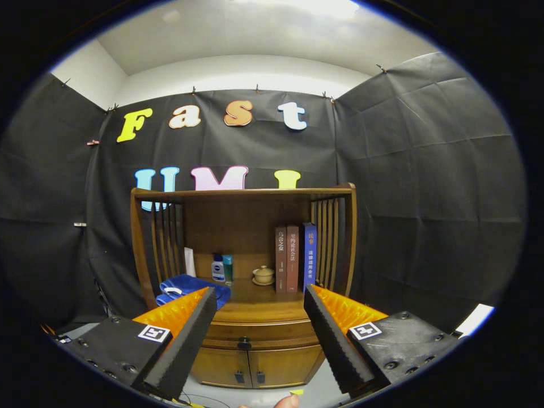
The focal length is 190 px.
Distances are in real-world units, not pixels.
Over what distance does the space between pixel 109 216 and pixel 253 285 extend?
112.3cm

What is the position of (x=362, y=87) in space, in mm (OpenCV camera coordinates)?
(686, -999, 987)

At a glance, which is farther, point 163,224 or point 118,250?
point 118,250

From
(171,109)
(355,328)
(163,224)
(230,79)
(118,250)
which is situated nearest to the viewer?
(355,328)

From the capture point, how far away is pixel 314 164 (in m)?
1.190

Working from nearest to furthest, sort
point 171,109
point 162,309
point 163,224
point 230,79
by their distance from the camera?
point 162,309
point 163,224
point 171,109
point 230,79

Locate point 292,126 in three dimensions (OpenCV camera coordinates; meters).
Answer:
(0.151, -0.622, 1.194)

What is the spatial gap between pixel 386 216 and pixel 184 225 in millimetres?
994

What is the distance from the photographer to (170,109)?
1.077 meters

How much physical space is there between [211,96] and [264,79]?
510 millimetres

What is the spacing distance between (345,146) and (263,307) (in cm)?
121.7

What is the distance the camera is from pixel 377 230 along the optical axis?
908mm

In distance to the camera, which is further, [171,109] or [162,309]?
[171,109]

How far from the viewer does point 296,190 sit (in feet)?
1.367

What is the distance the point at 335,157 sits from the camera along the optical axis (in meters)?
1.230

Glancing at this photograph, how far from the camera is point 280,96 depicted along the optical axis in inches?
48.34

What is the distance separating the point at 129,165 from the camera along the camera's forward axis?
98.8cm

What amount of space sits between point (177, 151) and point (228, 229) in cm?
75.3

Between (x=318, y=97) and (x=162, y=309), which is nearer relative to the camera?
(x=162, y=309)

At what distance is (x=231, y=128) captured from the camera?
44.41 inches

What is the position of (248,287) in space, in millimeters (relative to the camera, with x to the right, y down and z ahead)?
(-86, 359, 633)

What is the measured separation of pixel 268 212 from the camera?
75.9 cm

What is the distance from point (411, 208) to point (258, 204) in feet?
2.412
